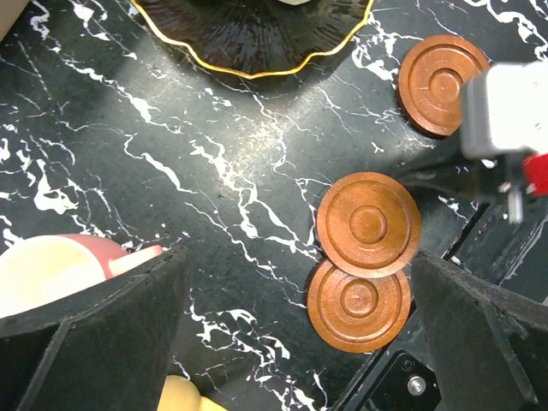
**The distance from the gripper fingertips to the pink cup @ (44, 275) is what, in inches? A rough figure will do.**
9

